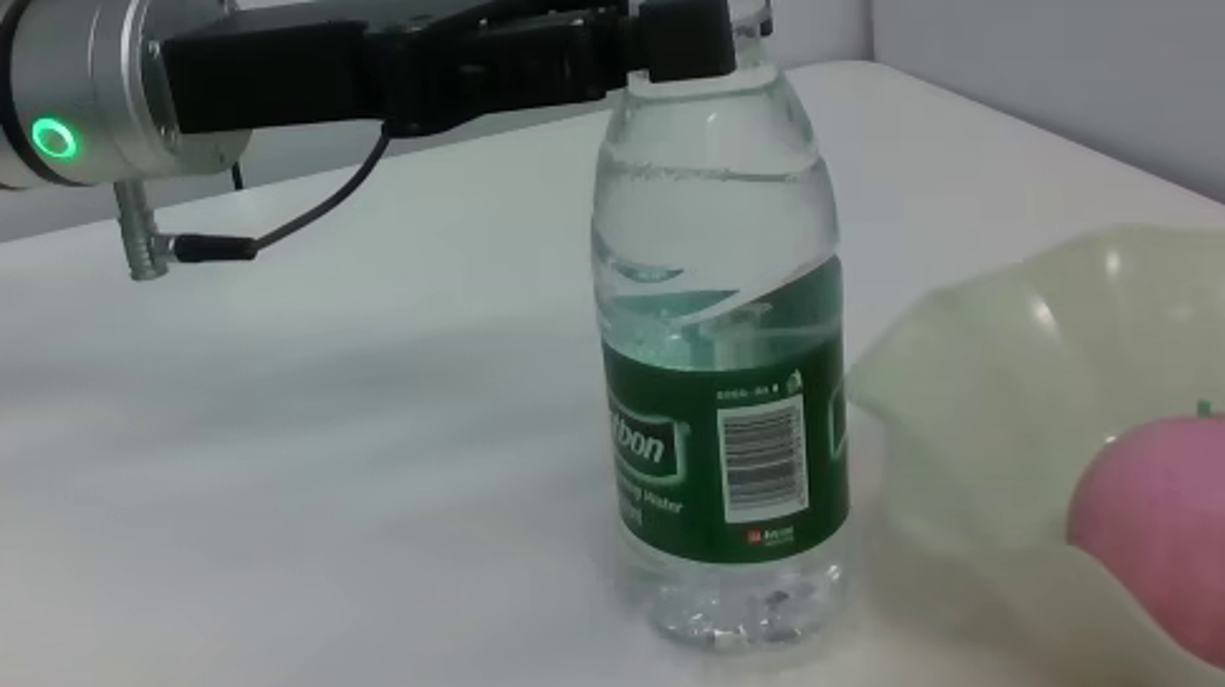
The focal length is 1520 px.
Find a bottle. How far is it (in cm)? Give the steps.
Location: (716, 271)
Endpoints: (597, 295), (839, 282)
Size in the image = √((839 − 597)² + (295 − 282)²) = 242 px
Physical size ≈ 5.7 cm
Distance from the camera = focal length × physical size / size in the image = 1520 × 5.7 / 242 = 35.8 cm
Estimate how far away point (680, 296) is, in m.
0.357
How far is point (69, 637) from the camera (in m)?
0.430
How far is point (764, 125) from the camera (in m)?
0.354
